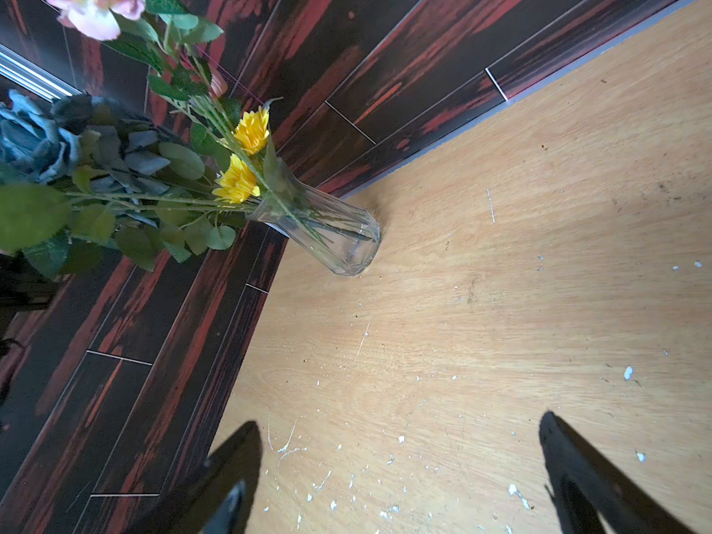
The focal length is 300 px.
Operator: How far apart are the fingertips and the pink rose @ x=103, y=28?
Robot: 33.1 centimetres
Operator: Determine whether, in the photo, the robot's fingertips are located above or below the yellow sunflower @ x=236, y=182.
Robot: below
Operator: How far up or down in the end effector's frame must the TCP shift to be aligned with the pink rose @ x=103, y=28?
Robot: up by 13.5 centimetres
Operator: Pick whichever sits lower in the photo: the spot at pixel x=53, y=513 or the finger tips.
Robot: the spot at pixel x=53, y=513
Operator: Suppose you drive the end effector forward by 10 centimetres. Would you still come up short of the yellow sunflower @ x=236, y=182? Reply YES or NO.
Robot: YES
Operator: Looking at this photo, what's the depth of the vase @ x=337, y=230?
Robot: 44.1 centimetres
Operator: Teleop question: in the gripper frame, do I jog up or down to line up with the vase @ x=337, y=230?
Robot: down
